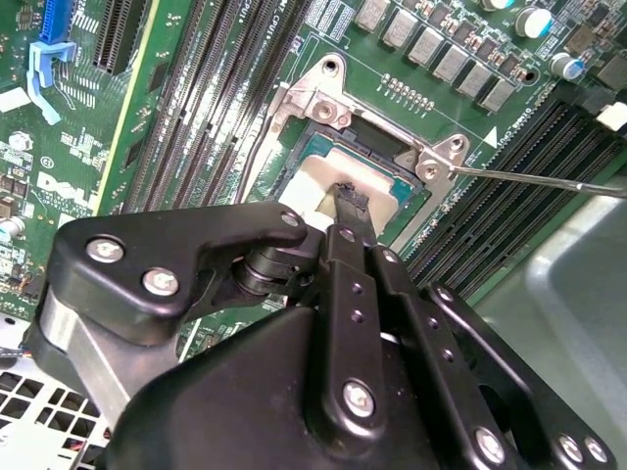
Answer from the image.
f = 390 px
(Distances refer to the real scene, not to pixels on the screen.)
Euclidean pixel (458, 194)–pixel (166, 313) = 12.8 centimetres
pixel (166, 313) depth = 6.7 centimetres
camera proximity pixel (30, 86) vs pixel (524, 377) = pixel (524, 377)
pixel (81, 340) observed depth = 7.0 centimetres
pixel (158, 24) distance to camera = 10.5 centimetres
pixel (458, 194) z distance from camera = 15.8 centimetres
